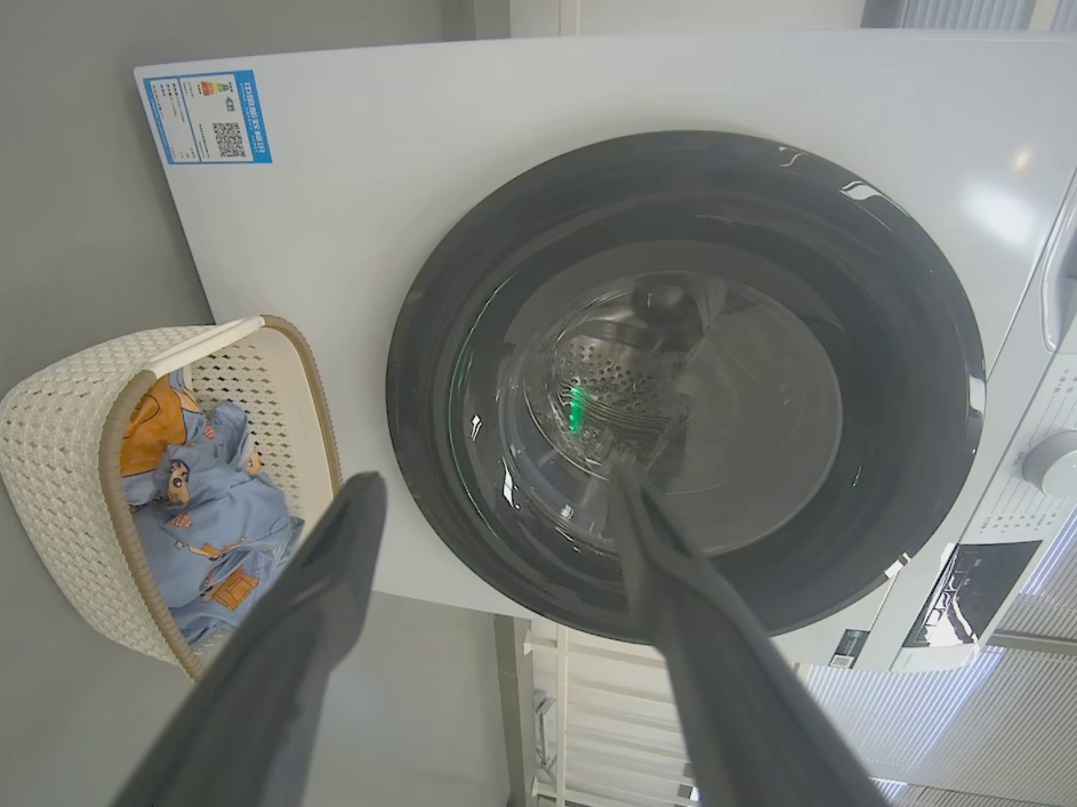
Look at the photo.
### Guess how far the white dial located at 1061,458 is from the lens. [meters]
About 0.404 m from the camera.

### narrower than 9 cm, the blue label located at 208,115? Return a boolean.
True

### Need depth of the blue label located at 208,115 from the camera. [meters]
Depth: 0.441 m.

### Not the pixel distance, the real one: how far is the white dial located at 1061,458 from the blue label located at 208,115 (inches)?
Around 27.3 in.

